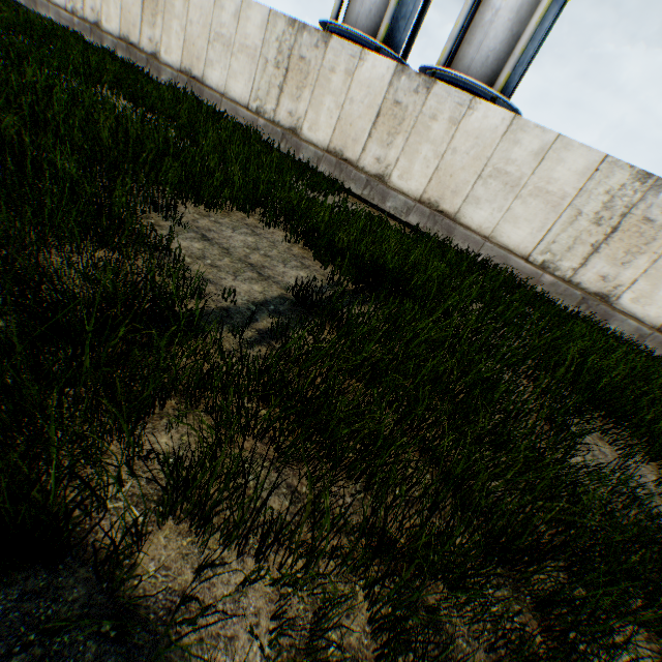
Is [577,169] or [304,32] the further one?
[304,32]

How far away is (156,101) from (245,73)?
4445mm

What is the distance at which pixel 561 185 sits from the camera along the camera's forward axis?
875 centimetres

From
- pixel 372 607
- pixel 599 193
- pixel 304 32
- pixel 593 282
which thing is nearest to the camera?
pixel 372 607

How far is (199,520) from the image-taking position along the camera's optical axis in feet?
5.29

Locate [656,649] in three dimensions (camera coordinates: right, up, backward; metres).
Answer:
(2.17, -2.13, -2.21)

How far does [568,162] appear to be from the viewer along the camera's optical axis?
8.54 meters

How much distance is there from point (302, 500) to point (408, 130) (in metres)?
11.0

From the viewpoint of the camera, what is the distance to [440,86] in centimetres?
930

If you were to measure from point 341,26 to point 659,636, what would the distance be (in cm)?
1982

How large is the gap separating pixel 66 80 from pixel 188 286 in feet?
23.7

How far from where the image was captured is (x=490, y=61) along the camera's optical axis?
528 inches

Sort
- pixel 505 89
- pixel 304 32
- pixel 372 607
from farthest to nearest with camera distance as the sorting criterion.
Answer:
pixel 505 89
pixel 304 32
pixel 372 607

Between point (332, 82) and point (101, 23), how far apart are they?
11697mm

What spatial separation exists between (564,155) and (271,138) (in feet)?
30.5

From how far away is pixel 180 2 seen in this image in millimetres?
12180

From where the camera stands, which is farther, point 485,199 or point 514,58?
point 514,58

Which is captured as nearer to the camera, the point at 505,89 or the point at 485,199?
the point at 485,199

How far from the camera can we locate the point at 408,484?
7.75 feet

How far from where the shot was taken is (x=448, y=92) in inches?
364

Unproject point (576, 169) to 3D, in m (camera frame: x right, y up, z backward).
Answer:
(6.31, 4.16, -8.50)

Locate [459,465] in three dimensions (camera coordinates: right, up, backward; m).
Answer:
(0.87, -0.91, -2.22)

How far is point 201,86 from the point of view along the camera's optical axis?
504 inches
